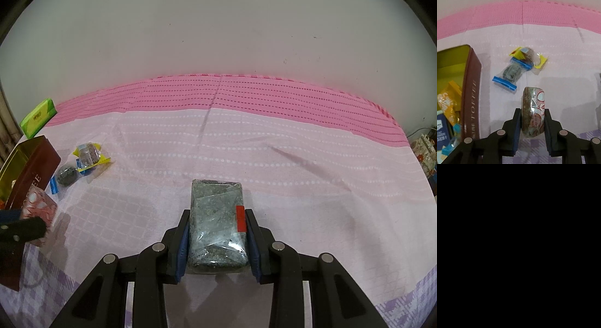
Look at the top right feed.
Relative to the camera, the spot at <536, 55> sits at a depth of 18 cm.
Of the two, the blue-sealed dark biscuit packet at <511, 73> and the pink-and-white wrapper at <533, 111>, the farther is the blue-sealed dark biscuit packet.
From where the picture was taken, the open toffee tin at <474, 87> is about 16 cm away.
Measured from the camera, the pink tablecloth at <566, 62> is 19 cm away.
